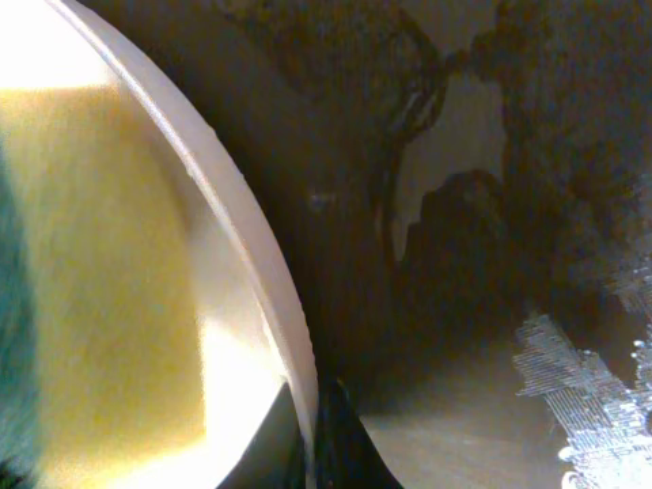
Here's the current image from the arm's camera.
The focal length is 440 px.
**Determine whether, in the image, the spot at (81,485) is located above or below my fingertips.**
below

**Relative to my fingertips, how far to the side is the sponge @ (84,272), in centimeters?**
left: 6.5 centimeters

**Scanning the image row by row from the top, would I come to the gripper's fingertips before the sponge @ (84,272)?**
no

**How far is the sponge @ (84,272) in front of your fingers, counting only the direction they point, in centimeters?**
3.9 centimeters

